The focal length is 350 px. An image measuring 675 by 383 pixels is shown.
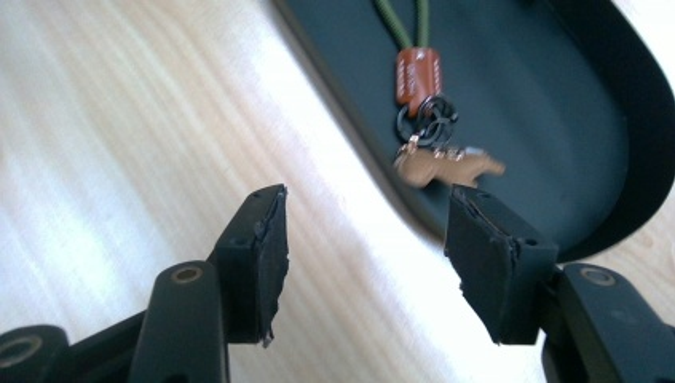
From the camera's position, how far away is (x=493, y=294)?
76 millimetres

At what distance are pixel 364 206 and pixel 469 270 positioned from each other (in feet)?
0.376

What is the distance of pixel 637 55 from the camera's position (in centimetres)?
19.1

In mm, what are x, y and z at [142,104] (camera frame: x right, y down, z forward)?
(-117, -52, 207)

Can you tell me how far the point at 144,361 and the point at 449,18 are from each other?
0.781 ft

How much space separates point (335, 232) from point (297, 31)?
0.412 ft

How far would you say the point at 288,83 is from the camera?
0.211 metres

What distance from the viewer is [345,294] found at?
19.2cm

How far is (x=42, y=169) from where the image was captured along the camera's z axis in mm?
200

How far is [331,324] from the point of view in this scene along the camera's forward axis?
189 mm

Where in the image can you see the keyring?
[431,126]

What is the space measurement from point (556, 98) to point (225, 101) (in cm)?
20.2

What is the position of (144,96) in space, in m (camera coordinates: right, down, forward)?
(-0.116, -0.057, 0.208)

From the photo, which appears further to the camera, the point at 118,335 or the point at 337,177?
the point at 337,177

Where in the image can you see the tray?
(557,102)

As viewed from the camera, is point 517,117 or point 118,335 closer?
point 118,335

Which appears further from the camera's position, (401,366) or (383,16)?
(383,16)

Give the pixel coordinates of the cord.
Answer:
[423, 23]

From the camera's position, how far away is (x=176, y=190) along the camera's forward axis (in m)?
0.199

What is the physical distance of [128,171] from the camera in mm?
201
